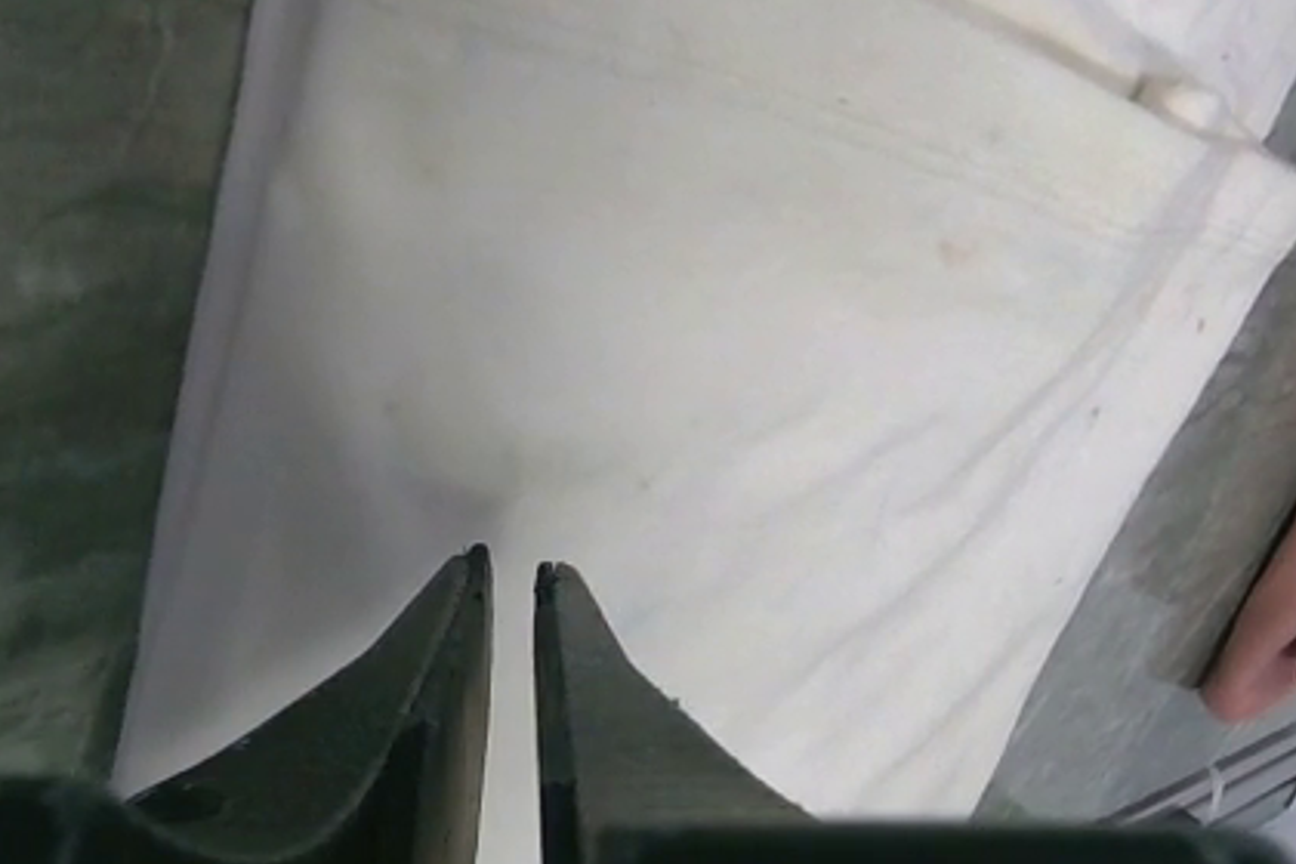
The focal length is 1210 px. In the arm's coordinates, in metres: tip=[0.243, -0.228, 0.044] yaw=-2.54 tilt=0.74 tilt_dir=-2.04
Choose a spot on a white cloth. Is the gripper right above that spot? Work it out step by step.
White cloth: at (698, 266)
Going straight down, the gripper lands at: (403, 495)
Error right in the image: about 0.051 m
Error up in the image: about 0.022 m
Image right, in the arm's axes = (cos(yaw), sin(yaw)) = (cos(-2.54), sin(-2.54)) = (-0.824, -0.566)
Image up, in the arm's axes = (-sin(yaw), cos(yaw)) = (0.566, -0.824)
Move = error right * image right + error up * image up = 0.051 * (-0.824, -0.566) + 0.022 * (0.566, -0.824) = (-0.030, -0.047) m
Target = tip + move = (0.243, -0.228) + (-0.030, -0.047) = (0.213, -0.275) m
Distance to move = sqrt((-0.030)^2 + (-0.047)^2) = 0.056 m
Lined up (within 0.02 m)? 0.056 >= 0.02, so no
